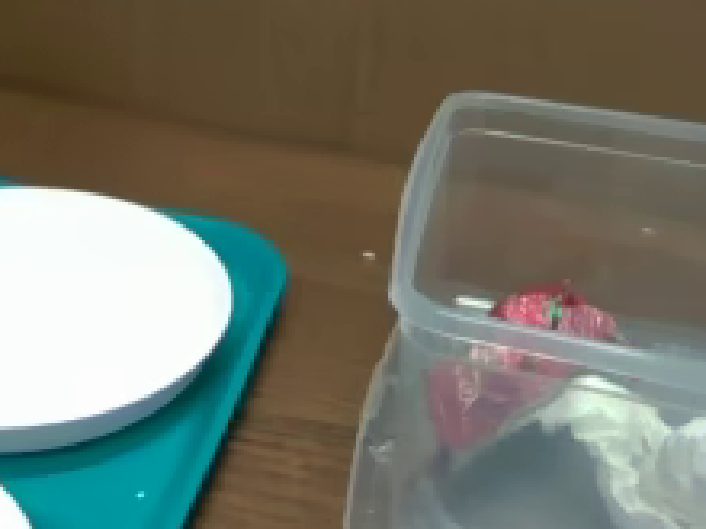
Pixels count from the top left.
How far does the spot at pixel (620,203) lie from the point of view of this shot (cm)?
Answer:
Looks like 45.6 cm.
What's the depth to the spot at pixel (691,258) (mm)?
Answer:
It's 461 mm away.
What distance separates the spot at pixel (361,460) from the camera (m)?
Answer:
Looks like 0.382 m.
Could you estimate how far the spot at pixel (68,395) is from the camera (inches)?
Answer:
Close to 15.6 in.
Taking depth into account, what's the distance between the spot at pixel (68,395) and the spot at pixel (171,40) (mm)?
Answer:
Just about 312 mm.
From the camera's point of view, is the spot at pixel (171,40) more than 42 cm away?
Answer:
Yes
